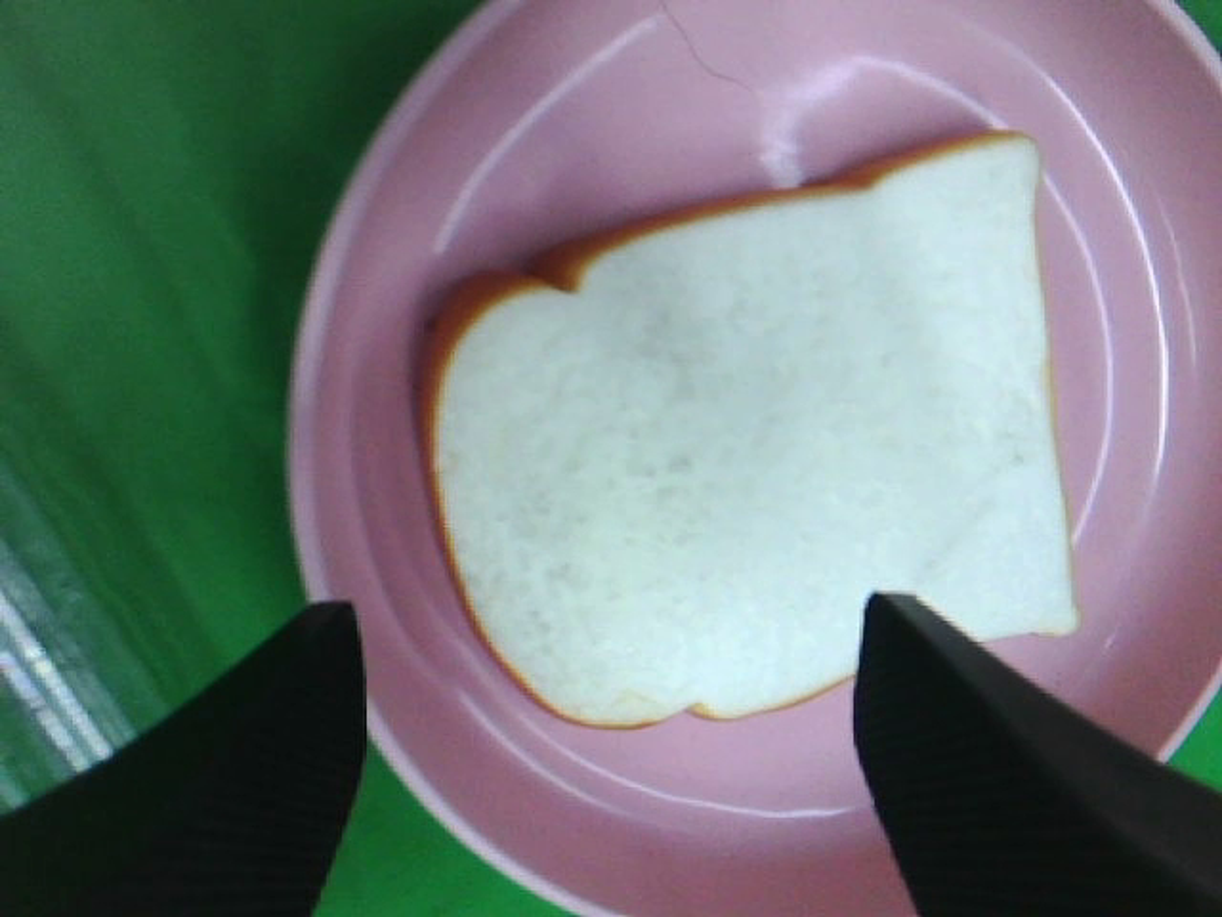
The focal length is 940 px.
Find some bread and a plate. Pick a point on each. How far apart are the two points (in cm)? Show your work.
Bread: pixel (739, 415), depth ≈ 17.6 cm
Plate: pixel (566, 119), depth ≈ 17.3 cm
Offset in the image plane ≈ 6.3 cm
Depth offset = 17.6 - 17.3 = 0.3 cm
Straight-line distance = √(offset in the image plane² + depth offset²) = √(6.3² + 0.3²) = 6.3 cm
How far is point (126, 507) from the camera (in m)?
0.179
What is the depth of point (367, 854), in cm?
20.5
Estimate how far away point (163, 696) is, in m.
0.187
